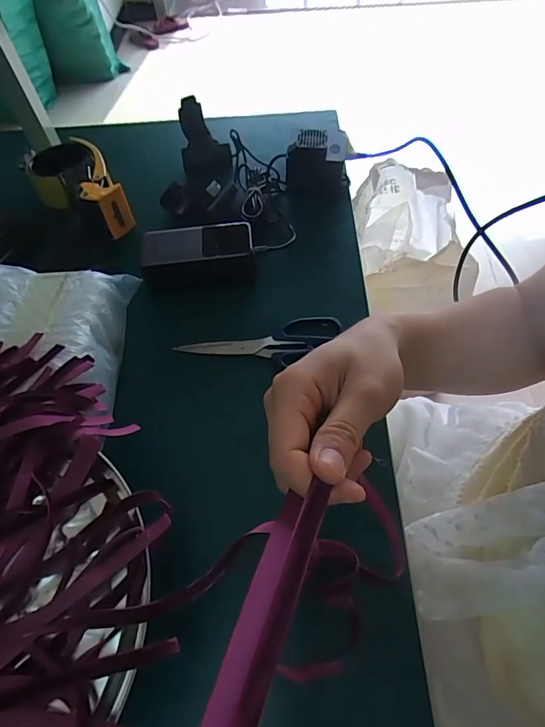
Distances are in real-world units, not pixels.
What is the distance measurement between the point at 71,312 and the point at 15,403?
0.368 feet

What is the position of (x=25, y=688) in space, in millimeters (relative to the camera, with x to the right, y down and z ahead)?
(-144, 190, 255)

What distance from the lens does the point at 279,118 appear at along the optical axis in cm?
68.2

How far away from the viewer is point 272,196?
23.03 inches

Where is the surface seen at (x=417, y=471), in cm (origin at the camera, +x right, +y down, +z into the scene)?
(15.4, 11.5, 46.2)

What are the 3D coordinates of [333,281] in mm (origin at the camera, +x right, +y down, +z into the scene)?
(74, -100, 527)

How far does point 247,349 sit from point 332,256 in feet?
0.531

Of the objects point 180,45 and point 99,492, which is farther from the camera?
point 180,45

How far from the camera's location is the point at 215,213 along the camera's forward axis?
0.552 meters

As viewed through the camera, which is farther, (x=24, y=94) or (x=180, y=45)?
(x=180, y=45)

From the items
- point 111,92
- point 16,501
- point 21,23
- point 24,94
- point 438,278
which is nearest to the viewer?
point 16,501

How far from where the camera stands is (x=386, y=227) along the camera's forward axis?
0.874 m

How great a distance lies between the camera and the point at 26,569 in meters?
0.287

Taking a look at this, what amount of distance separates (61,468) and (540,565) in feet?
1.104

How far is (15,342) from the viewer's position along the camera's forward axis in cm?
40.1

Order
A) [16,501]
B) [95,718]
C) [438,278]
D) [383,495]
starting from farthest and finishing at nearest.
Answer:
[438,278]
[383,495]
[16,501]
[95,718]

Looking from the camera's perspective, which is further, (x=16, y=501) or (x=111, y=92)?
(x=111, y=92)

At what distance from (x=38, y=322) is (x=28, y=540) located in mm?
208

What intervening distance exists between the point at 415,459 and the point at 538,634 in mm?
191

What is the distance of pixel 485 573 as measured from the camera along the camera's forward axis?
12.41 inches

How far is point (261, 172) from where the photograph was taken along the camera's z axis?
59.2 cm

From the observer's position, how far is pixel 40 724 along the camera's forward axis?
0.822 ft

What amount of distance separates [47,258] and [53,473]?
342 millimetres
